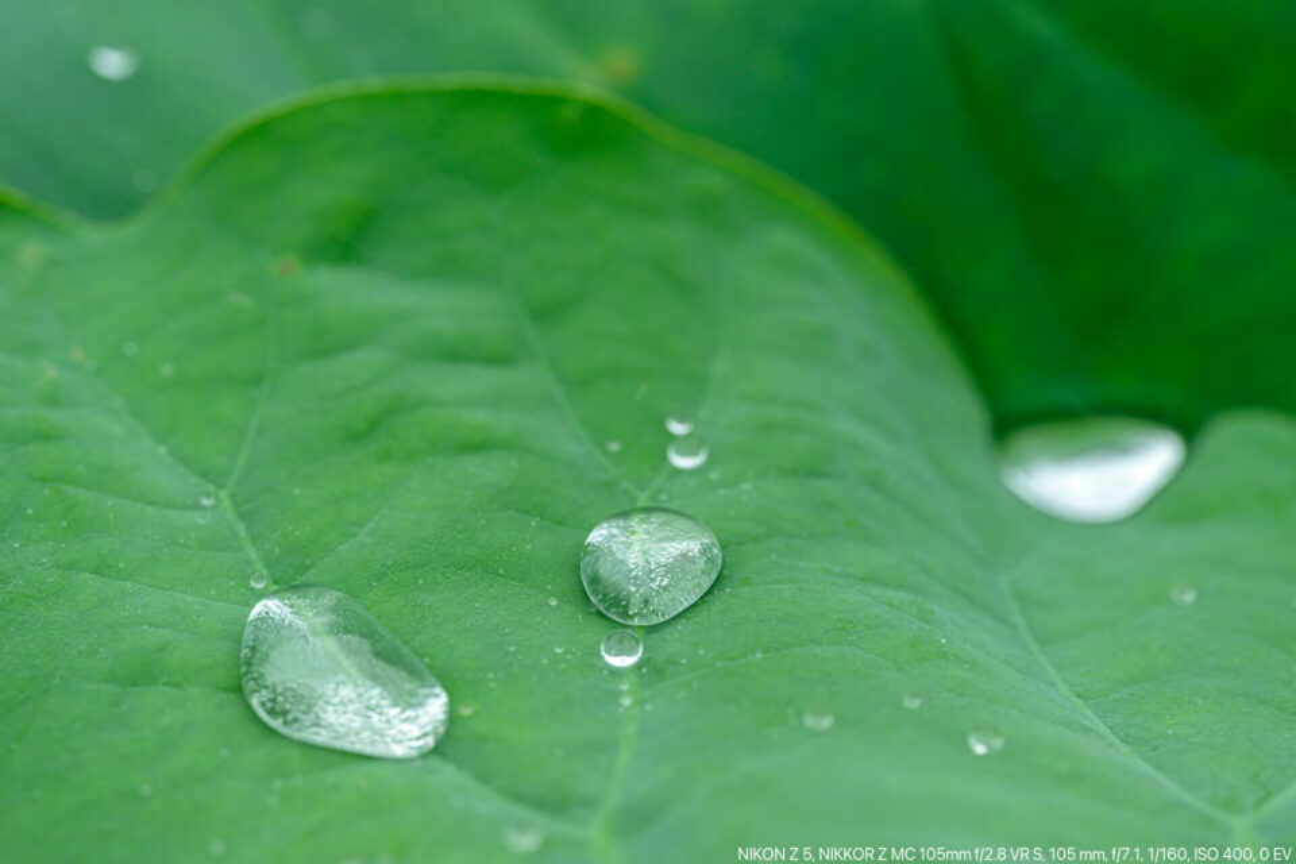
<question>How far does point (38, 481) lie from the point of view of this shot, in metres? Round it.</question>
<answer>Roughly 0.14 metres from the viewpoint.</answer>
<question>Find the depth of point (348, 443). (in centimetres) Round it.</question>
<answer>Roughly 15 centimetres.</answer>
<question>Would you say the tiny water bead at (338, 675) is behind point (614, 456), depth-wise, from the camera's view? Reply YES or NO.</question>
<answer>NO</answer>
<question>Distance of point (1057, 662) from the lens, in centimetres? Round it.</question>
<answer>15 centimetres or so.</answer>
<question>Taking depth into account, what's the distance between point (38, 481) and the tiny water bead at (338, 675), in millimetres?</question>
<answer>Estimated: 33 millimetres.</answer>
